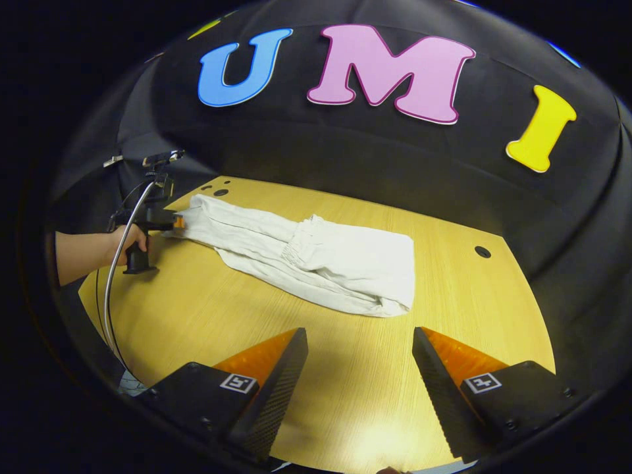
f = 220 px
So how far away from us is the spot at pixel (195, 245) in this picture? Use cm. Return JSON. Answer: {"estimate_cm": 45.3}
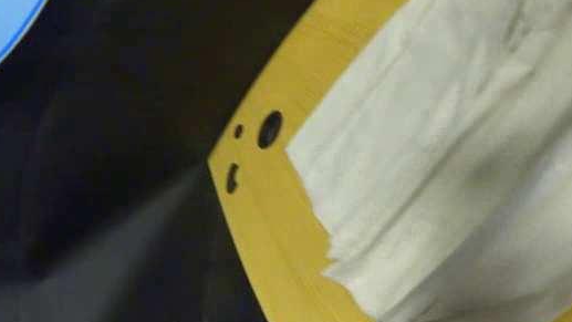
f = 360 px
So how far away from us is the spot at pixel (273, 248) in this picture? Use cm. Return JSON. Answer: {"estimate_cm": 38.5}
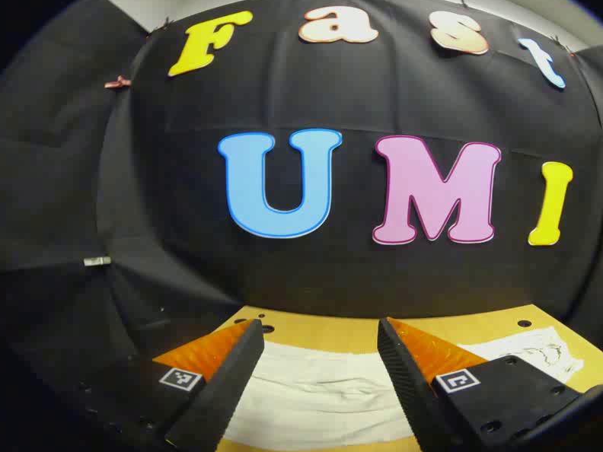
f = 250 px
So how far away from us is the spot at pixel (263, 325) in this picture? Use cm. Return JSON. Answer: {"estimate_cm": 73.9}
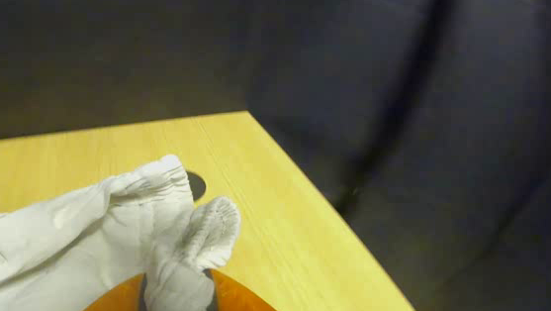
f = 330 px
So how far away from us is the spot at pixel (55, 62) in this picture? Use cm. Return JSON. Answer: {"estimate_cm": 21.8}
